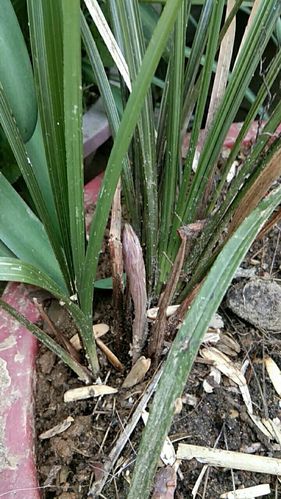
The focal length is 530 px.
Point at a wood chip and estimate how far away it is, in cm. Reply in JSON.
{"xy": [229, 372], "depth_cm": 30.4}
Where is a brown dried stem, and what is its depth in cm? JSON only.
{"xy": [117, 265], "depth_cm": 26.2}
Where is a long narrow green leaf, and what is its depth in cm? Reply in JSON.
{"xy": [109, 115], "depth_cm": 26.0}
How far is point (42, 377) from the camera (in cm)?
28.6
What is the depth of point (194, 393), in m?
0.294
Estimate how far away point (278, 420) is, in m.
0.295
